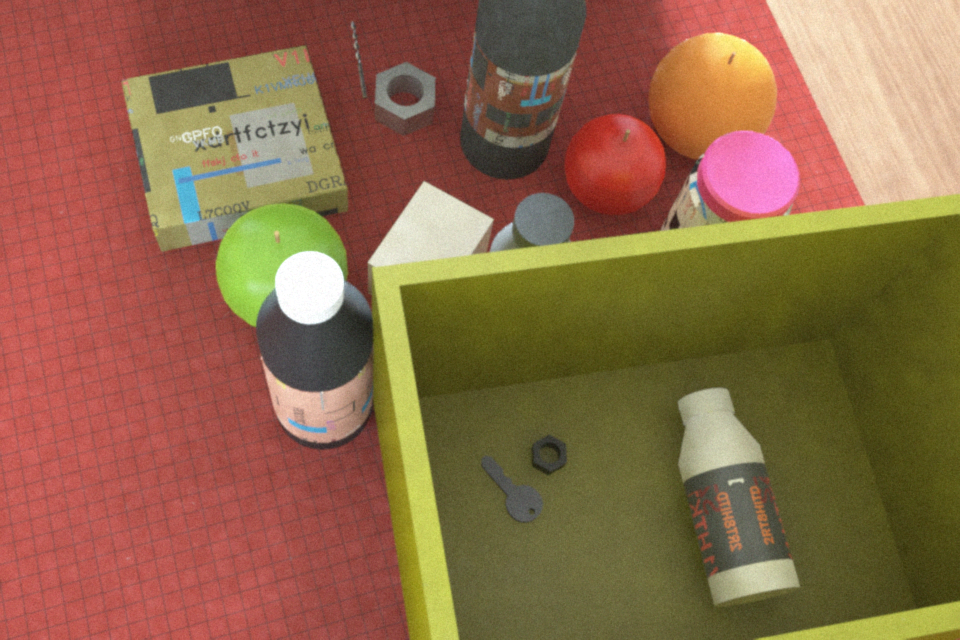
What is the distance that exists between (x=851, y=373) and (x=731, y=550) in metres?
0.152

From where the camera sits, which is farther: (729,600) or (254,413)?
(254,413)

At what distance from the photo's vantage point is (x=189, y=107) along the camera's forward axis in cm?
68.9

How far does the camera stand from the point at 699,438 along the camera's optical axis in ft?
2.048

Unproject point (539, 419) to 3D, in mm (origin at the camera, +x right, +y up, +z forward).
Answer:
(35, -59, 660)

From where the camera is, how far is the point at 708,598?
2.060ft

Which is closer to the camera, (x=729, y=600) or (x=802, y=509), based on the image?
(x=729, y=600)

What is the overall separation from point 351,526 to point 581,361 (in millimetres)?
163

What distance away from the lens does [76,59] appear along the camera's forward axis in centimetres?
73.0

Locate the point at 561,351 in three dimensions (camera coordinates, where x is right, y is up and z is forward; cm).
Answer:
(4.6, -1.8, 62.7)

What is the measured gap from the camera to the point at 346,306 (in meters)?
0.521

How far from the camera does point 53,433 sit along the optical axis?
633 mm

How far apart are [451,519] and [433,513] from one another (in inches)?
6.76

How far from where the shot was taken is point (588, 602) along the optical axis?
0.621 m

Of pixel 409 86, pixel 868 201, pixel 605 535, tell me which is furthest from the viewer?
pixel 868 201

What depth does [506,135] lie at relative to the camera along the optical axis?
2.218 ft

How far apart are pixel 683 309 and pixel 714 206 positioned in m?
0.062

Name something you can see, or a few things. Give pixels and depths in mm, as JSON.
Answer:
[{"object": "box", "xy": [232, 144], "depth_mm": 682}, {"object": "bottle", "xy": [732, 504], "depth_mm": 603}]
